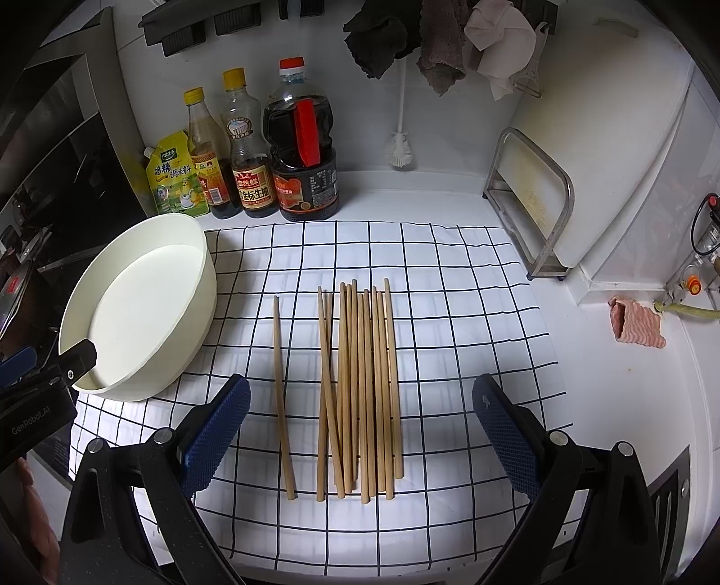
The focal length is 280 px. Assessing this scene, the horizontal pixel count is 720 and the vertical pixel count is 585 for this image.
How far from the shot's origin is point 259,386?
0.27 m

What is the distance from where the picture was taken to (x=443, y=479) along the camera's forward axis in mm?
220

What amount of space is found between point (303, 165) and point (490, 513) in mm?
471

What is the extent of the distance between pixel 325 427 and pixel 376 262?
0.712ft

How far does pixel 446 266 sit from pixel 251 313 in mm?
262

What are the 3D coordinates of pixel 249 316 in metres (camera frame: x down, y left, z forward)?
(0.012, 0.139, 0.323)

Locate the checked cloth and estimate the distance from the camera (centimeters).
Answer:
(450,315), 32.2 centimeters

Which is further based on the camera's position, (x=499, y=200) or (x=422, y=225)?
(x=499, y=200)

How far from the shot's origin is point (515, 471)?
0.217 ft

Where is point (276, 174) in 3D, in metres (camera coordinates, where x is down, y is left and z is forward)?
(-0.191, 0.123, 0.354)

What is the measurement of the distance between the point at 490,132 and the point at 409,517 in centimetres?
56.2

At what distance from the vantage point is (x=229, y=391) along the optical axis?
3.58 inches

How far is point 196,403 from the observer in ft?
0.84

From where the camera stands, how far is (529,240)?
37.8cm

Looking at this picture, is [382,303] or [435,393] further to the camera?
[382,303]

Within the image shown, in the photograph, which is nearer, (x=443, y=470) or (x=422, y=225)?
(x=443, y=470)

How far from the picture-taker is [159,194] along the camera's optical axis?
0.40m

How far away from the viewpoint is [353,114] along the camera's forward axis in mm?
363
